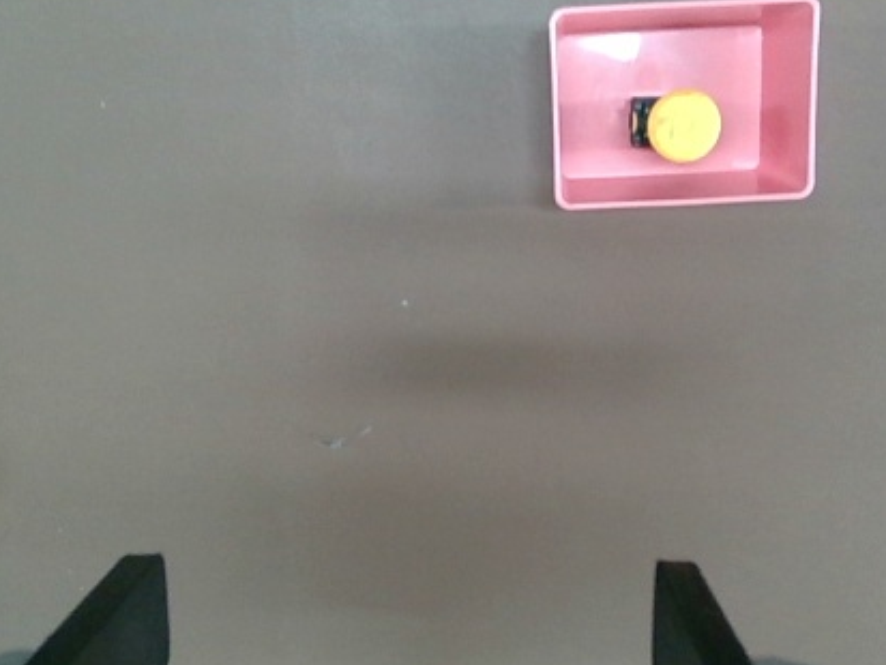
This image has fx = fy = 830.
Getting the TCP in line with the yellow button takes 12.7 centimeters to the right and 11.4 centimeters up.
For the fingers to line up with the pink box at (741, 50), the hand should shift 18.0 centimeters to the right.
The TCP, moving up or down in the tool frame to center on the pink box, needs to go 16.0 centimeters up.
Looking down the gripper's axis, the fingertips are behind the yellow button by 29.4 centimeters.
